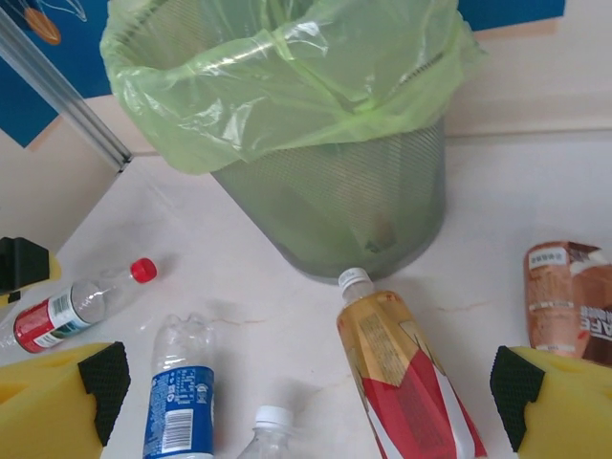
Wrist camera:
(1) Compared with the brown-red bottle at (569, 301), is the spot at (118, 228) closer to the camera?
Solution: no
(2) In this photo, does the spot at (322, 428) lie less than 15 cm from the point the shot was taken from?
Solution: no
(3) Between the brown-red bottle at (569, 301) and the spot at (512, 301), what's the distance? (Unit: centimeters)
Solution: approximately 7.2 cm
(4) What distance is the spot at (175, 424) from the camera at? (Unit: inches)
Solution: approximately 12.8 in
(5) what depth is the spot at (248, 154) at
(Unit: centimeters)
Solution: approximately 21.7 cm
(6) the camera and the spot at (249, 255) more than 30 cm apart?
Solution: yes
